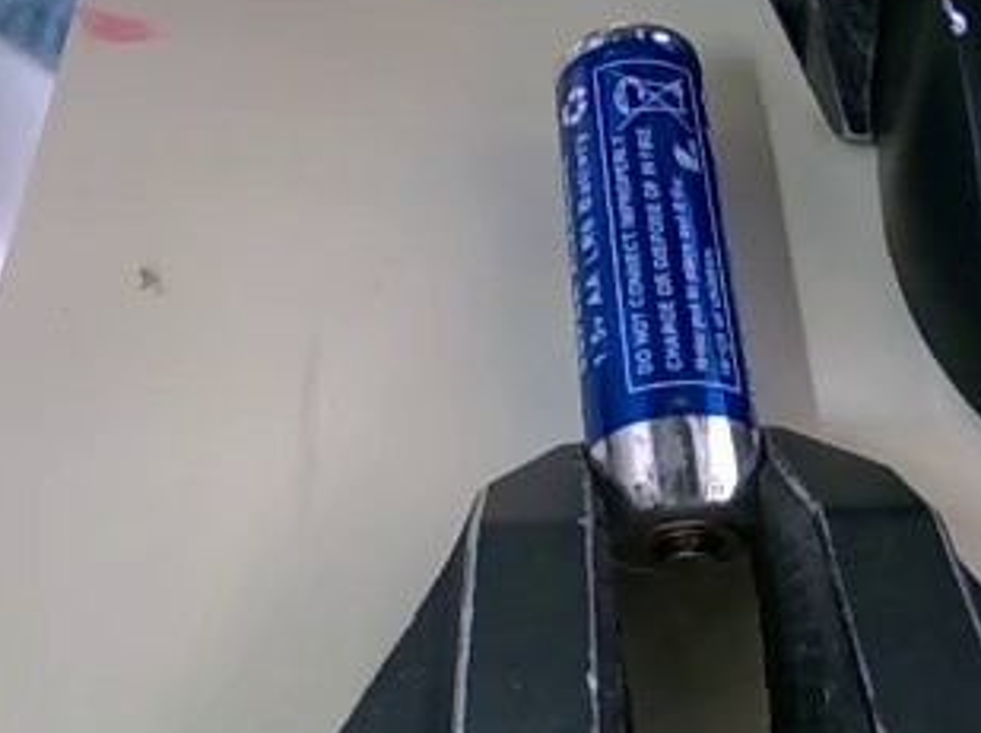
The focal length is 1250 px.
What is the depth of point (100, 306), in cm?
10.9
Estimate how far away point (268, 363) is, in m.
0.11
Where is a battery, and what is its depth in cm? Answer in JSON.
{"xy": [668, 417], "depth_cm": 9.4}
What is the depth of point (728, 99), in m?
0.12
